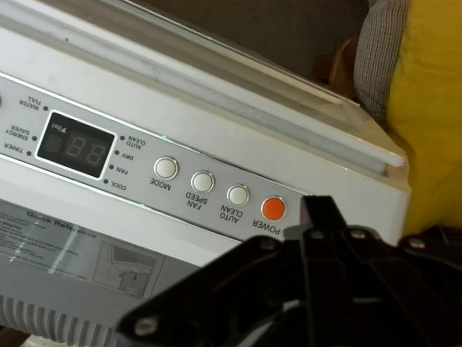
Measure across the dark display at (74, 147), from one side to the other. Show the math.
Physical size ≈ 3.1 cm
Opposite edges: (67, 167), (83, 123)
Size in pixels = √((83 - 67)² + (167 - 123)²) = 47 px
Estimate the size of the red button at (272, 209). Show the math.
Physical size ≈ 1.7 cm
Opposite edges: (262, 211), (285, 207)
Size in pixels = √((285 - 262)² + (211 - 207)²) = 23 px
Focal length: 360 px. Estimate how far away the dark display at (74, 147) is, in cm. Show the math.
Depth = focal length · physical size / size in pixels = 360 · 3.1 / 47 = 23.7 cm
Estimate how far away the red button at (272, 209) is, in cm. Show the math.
Depth = focal length · physical size / size in pixels = 360 · 1.7 / 23 = 26.6 cm
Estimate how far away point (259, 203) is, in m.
0.25
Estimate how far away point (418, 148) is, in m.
0.53
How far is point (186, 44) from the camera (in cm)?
30.0
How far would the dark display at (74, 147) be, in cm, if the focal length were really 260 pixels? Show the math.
Depth = focal length · physical size / size in pixels = 260 · 3.1 / 47 = 17.1 cm
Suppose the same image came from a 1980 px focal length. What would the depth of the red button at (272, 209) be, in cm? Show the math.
Depth = focal length · physical size / size in pixels = 1980 · 1.7 / 23 = 146.3 cm
